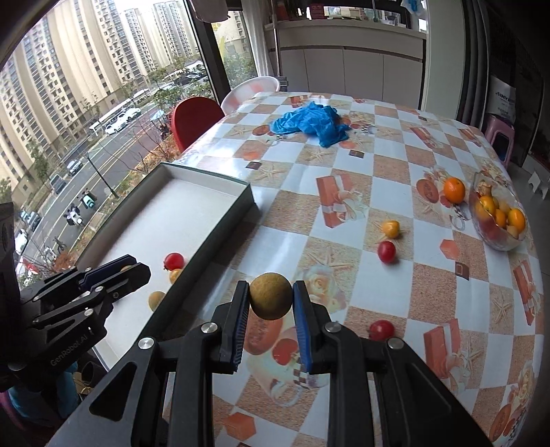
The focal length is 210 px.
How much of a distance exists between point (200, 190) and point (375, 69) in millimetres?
1507

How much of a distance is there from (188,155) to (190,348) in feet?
1.383

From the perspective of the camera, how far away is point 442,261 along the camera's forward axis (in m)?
0.185

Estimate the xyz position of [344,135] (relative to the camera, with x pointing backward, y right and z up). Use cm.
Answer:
(-35.4, 14.2, 18.9)

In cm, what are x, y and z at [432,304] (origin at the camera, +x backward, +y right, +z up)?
(-16.3, 17.0, -7.2)

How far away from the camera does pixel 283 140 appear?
0.377 m

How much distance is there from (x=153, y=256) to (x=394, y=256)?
0.298 m

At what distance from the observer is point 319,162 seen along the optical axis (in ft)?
1.042

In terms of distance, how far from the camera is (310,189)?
0.285 m

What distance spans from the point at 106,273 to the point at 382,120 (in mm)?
554

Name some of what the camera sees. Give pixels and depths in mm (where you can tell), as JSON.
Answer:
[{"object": "orange", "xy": [454, 189]}, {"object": "yellow fruit", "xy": [391, 229], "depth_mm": 211}, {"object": "red chair", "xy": [196, 119], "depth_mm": 871}, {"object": "brown round fruit", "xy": [271, 296], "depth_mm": 106}, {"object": "tray", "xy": [193, 193], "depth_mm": 322}]

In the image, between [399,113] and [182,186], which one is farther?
[399,113]

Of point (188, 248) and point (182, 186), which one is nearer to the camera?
point (188, 248)

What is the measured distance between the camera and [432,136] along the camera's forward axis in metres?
0.331

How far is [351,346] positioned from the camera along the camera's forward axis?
63mm

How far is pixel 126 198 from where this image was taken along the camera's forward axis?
30.2 cm

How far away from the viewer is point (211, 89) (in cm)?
113.2

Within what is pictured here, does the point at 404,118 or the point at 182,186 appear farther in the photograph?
the point at 404,118
